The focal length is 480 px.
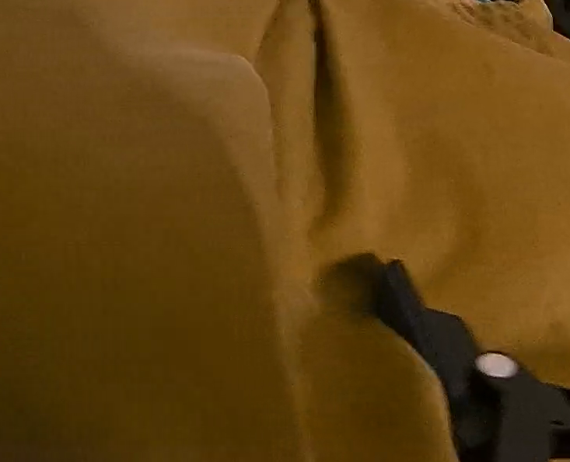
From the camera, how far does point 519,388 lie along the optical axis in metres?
0.071

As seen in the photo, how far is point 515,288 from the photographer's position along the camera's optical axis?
0.117 meters

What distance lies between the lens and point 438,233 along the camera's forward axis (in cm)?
11.5

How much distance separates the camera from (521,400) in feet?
0.224

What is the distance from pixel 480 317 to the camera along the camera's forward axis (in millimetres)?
112

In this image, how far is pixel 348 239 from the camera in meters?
0.106

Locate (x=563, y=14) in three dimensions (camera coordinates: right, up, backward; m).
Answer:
(0.217, 0.157, -0.292)

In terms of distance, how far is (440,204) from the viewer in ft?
0.386

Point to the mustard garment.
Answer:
(106,102)

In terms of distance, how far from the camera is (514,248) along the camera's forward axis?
0.392ft
